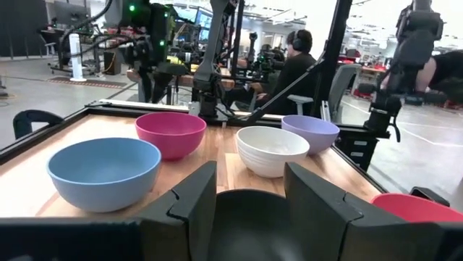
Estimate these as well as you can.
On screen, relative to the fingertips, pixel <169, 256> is lower.
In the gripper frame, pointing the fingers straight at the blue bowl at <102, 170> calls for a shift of 23.0 cm to the left and 13.6 cm down.
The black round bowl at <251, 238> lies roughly 22.0 cm from the fingertips.
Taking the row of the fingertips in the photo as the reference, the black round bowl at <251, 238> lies below it.
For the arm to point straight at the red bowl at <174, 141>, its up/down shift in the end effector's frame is 11.6 cm down.
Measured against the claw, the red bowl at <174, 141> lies left.
